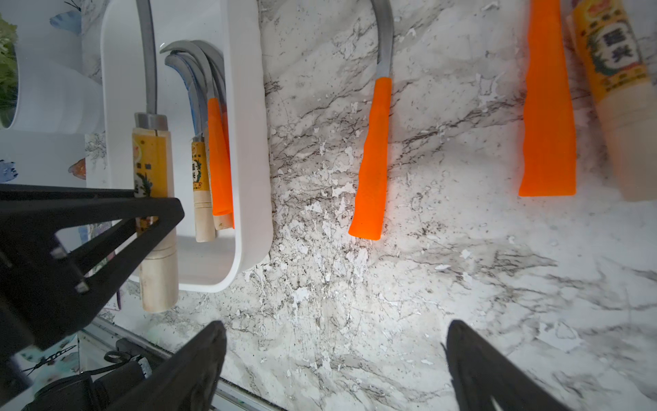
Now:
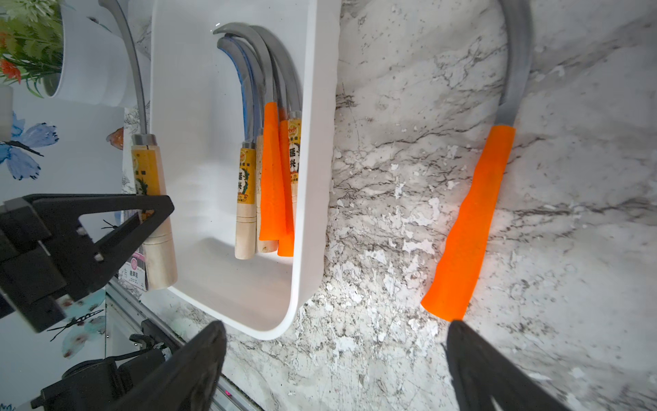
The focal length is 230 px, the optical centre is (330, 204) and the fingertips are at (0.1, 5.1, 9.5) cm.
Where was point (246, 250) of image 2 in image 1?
[206, 232]
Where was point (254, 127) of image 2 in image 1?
[202, 122]
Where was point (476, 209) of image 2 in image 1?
[374, 146]
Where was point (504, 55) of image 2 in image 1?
[376, 28]
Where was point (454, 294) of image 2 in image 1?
[369, 215]
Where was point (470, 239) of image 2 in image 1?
[375, 171]
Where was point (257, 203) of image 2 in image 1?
[209, 187]
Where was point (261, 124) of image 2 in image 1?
[206, 118]
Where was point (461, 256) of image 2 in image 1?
[371, 186]
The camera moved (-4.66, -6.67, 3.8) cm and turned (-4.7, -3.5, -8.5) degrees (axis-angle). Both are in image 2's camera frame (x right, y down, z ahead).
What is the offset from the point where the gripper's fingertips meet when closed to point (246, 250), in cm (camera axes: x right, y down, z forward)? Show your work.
Match in image 1: (206, 232)
Lens distortion: small
With the camera's turn undone = (206, 232) rotated by (4.7, 3.5, 8.5) degrees = (223, 196)
Shift in y = 196 − 250 = -54 px
Pixels from centre = 196 − 204 = -8 px
Depth = (focal length × move down − pixels from centre × move ahead) ÷ shift = (230 × (-6.67) − (-8) × 3.8) ÷ (-54) = (-1534.1 − (-30.4)) ÷ (-54) = -1503.7 ÷ (-54) = 27.8 cm
Right of the camera ≈ -10.1 cm
Down from the camera ≈ 5.2 cm
From the fingertips = (right, down, depth) − fingertips = (-10.1, 5.2, 27.8) − (0.1, 5.1, 9.5) = (-10.2, 0.1, 18.3) cm
If I closed now, would that point be between the fingertips? no
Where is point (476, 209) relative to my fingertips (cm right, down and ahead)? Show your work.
Match in image 1: (374, 146)
Lens distortion: small, but non-square pixels can throw off triangulation
Estimated depth ≈ 17.4 cm
Right of the camera = (x − centre x) × depth ÷ focal length = (476 − 330) × 17.4 ÷ 230 = 11.0 cm
Down from the camera = (y − centre y) × depth ÷ focal length = (209 − 204) × 17.4 ÷ 230 = 0.4 cm
From the fingertips = (right, down, depth) − fingertips = (11.0, 0.4, 17.4) − (0.1, 5.1, 9.5) = (10.9, -4.7, 7.9) cm
If I closed now, would that point be between the fingertips? no
